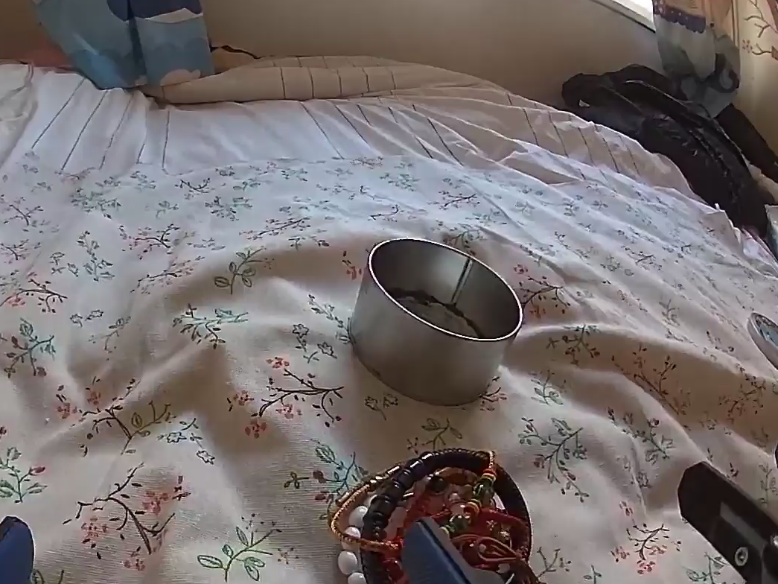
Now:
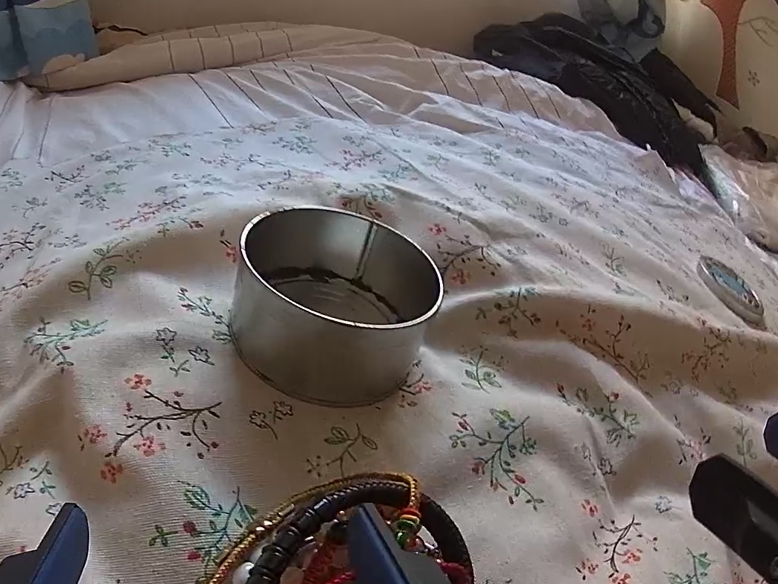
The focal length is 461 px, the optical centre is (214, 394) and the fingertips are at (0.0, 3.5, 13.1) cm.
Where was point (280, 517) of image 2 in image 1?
[388, 474]
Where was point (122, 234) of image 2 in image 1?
[258, 243]
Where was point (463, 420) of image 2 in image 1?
[530, 424]
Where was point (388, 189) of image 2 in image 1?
[481, 230]
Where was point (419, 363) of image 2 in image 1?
[498, 378]
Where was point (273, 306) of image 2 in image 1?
[392, 316]
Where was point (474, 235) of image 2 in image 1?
[551, 276]
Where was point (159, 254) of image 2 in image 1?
[291, 264]
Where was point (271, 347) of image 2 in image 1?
[385, 349]
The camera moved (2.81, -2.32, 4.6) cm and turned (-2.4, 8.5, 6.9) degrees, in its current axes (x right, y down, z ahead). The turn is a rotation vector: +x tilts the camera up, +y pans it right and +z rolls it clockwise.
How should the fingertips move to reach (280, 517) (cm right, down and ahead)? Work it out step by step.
Same point in image 1: (388, 474)
Lens distortion: small
Without the rotation = (388, 474) rotated by (2.4, -8.5, -6.9) degrees = (320, 435)
Disparity in y = 435 − 517 = -82 px
Pixels from centre = 435 − 394 = 41 px
Depth = (focal length × move down − pixels from centre × move ahead) / disparity = (461 × (-2.32) − 41 × 4.6) / (-82) = (-1069.52 − 188.6) / (-82) = -1258.12 / (-82) = 15.3 cm
Right of the camera ≈ 2.3 cm
Down from the camera ≈ 4.3 cm
From the fingertips = (right, down, depth) − fingertips = (2.3, 4.3, 15.3) − (0.0, 3.5, 13.1) = (2.3, 0.8, 2.2) cm
Between the fingers? no
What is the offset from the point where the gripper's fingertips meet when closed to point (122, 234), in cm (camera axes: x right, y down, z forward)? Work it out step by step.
Same point in image 1: (258, 243)
Lens distortion: too large to triangulate
Depth ≈ 26.4 cm
Right of the camera ≈ -5.6 cm
Down from the camera ≈ -9.7 cm
From the fingertips = (right, down, depth) − fingertips = (-5.6, -9.7, 26.4) − (0.0, 3.5, 13.1) = (-5.6, -13.2, 13.3) cm
Between the fingers? no
